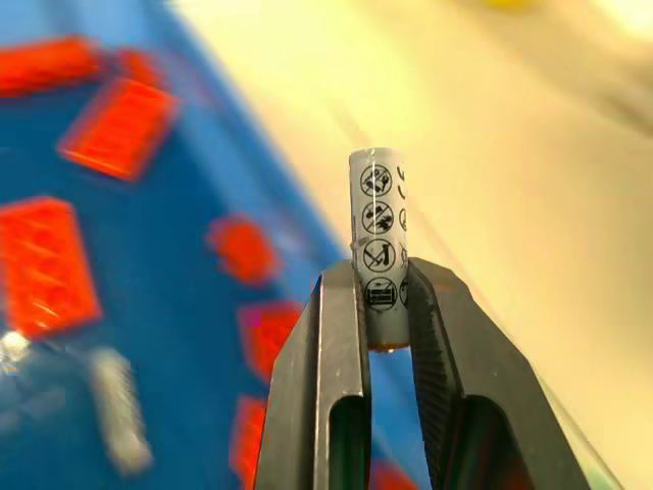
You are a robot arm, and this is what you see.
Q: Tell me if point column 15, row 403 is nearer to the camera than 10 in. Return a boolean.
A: True
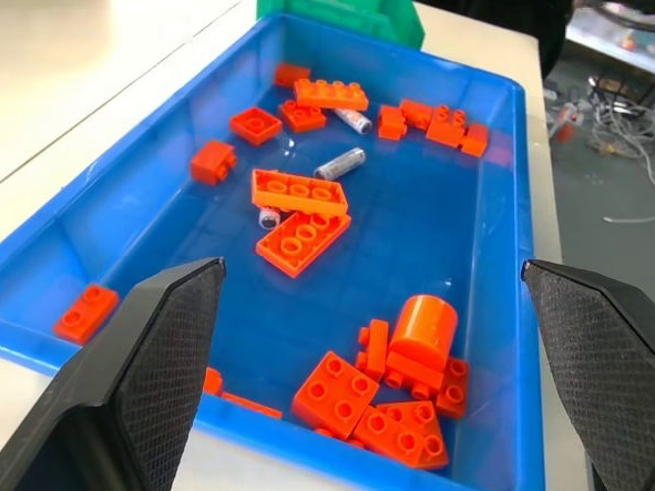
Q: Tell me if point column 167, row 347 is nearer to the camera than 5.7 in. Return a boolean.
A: True
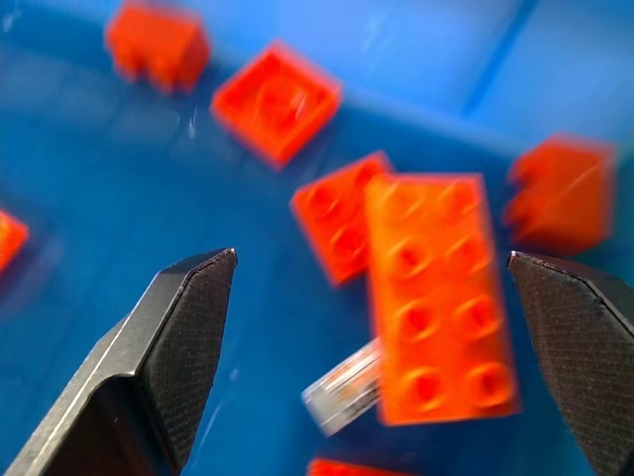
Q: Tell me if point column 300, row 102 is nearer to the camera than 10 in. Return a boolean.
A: True
